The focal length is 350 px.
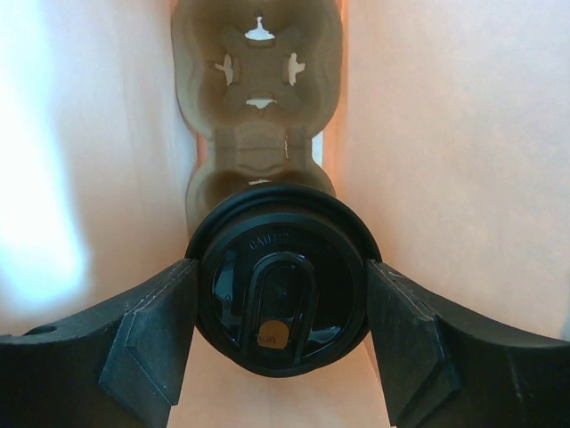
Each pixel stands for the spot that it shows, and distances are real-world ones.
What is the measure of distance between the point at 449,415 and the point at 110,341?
0.074m

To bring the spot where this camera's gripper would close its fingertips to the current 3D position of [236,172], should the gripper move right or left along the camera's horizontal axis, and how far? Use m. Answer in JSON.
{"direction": "left", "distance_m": 0.025}

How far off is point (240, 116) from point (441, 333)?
0.165m

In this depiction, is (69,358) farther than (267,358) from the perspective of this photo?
No

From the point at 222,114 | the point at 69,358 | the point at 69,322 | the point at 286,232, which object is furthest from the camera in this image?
the point at 222,114

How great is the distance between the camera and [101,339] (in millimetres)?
72

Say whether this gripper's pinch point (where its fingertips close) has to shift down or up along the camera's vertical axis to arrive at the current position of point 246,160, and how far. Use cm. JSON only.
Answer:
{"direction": "up", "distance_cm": 4.9}

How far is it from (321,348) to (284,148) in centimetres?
11.4

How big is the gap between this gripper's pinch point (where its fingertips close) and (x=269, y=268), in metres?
0.015

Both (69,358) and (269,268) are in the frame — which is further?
(269,268)

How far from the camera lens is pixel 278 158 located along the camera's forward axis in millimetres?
208

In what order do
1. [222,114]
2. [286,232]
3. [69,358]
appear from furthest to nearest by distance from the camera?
1. [222,114]
2. [286,232]
3. [69,358]

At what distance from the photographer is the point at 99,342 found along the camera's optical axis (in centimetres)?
7.1

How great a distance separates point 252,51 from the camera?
20.3 centimetres

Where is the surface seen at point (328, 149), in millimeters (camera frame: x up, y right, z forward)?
(43, 30, 237)

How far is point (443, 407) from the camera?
7.6 cm

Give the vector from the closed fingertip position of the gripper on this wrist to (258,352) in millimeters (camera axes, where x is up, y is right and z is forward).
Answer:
(-37, -7, -10)

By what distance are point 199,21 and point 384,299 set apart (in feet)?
0.559

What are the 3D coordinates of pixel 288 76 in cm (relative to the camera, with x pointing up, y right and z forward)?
(8.0, 0.3, 20.6)

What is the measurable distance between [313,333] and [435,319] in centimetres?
6.7

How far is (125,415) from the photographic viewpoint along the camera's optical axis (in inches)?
3.22

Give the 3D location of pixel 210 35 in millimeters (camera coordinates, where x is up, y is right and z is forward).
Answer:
(99, -40, 195)

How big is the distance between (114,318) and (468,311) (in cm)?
8.8

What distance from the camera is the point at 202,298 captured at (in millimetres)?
137

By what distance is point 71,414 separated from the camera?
0.210 feet

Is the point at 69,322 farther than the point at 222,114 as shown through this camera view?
No

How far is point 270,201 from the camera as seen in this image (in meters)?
0.140
